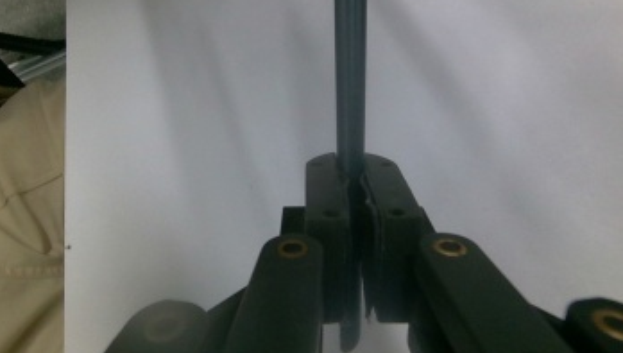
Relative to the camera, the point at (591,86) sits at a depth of 16 cm.
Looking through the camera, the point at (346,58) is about 8 cm away.
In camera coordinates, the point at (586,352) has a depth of 5 cm.
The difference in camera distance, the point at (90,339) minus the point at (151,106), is -4 cm.
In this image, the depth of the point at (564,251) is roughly 14 cm.
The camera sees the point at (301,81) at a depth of 19 cm.
